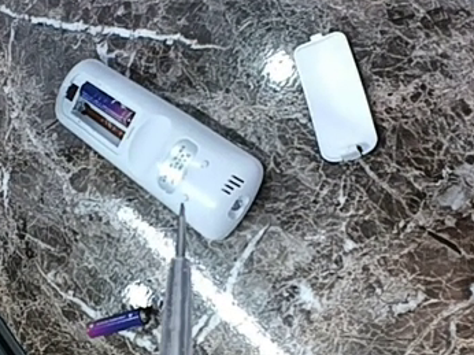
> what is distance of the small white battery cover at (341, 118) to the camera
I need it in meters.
I'd say 0.199 meters.
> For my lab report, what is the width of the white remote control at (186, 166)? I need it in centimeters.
4.3 centimeters wide.
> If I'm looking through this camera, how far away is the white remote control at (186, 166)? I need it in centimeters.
Estimated at 22.5 centimeters.
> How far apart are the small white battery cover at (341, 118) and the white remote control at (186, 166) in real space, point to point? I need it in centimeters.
Estimated: 7.7 centimeters.
